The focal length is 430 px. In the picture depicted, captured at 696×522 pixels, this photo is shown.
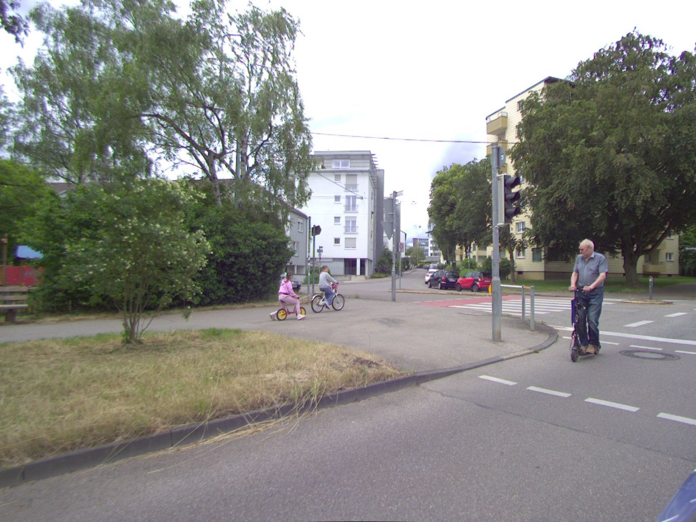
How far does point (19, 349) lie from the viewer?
6.79 m

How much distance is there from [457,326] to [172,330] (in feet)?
19.5

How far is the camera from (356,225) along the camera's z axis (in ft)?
196

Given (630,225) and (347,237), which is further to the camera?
(347,237)

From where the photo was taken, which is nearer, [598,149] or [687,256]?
[598,149]

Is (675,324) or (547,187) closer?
(675,324)

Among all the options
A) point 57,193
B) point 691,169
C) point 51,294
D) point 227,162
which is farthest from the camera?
point 691,169

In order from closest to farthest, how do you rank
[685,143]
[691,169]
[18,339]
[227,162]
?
[18,339] < [227,162] < [691,169] < [685,143]

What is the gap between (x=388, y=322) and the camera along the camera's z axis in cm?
1008

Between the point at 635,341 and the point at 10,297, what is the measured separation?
46.7 ft

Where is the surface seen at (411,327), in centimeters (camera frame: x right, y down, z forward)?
(137, 138, 922)

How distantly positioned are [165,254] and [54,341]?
8.60ft

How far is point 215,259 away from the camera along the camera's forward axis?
14009 millimetres

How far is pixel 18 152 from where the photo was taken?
23.1m

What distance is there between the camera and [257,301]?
51.5 feet

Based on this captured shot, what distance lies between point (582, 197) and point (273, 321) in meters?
26.9

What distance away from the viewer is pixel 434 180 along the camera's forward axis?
6461 cm

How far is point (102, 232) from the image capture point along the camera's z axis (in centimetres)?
705

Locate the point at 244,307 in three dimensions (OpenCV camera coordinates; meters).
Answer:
(-3.32, 1.43, 13.97)

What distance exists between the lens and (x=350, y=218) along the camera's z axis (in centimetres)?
5967

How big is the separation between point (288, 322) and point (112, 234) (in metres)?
4.44

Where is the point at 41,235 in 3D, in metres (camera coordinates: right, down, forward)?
(-8.65, -0.70, 12.46)

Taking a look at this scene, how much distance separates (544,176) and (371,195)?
34566 mm
